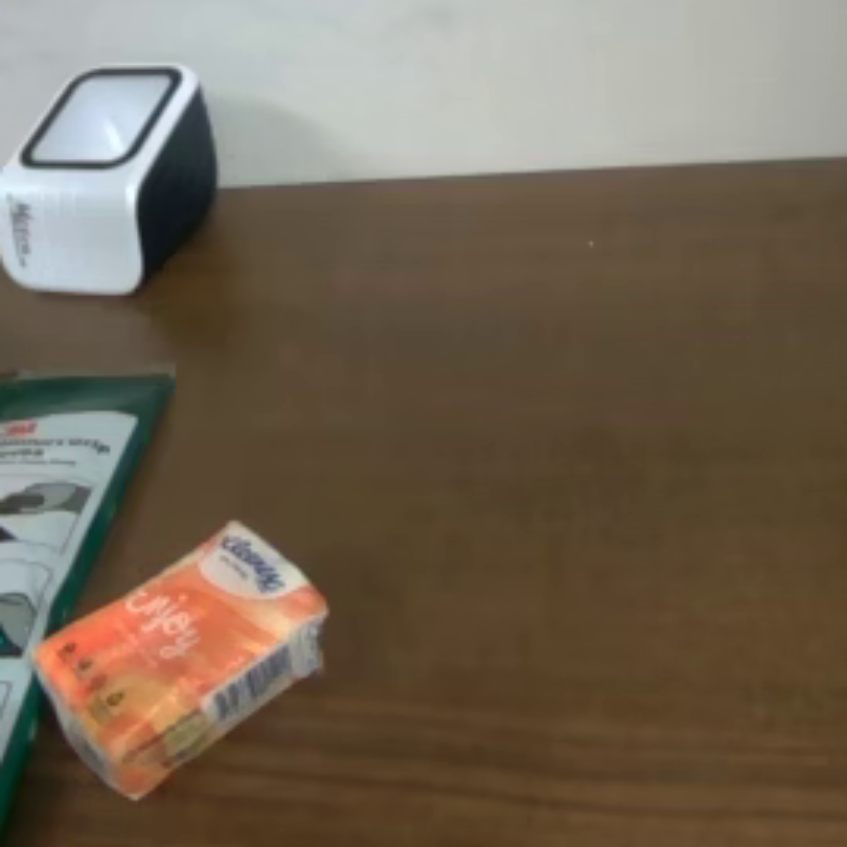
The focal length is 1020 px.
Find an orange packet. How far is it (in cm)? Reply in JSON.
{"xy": [158, 669], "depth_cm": 28.2}
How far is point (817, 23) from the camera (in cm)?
56.2
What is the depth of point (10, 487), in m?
0.374
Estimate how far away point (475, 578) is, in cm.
33.6
